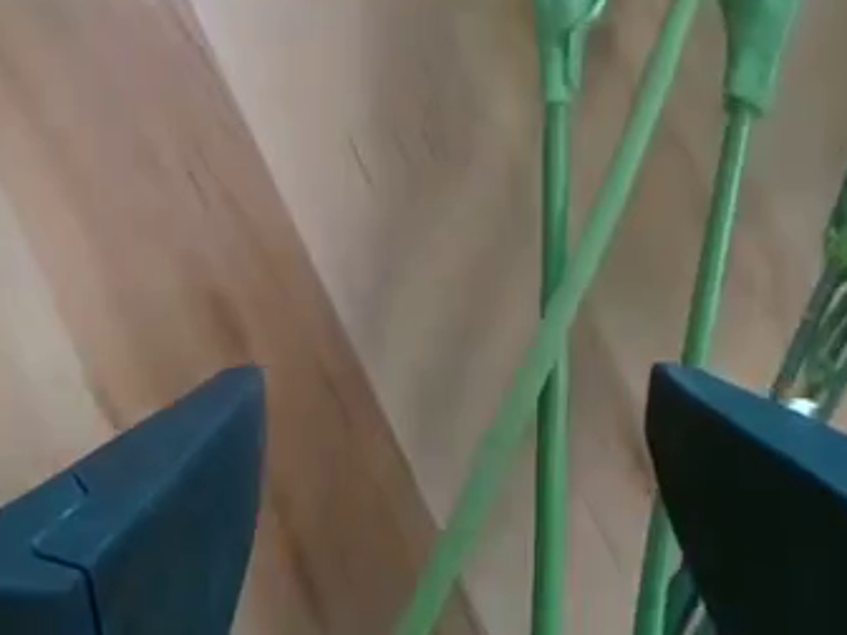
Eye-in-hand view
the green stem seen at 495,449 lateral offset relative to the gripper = Right: 0.9 centimeters.
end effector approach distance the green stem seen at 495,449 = 3.6 centimeters.
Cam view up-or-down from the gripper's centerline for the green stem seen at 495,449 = Down.
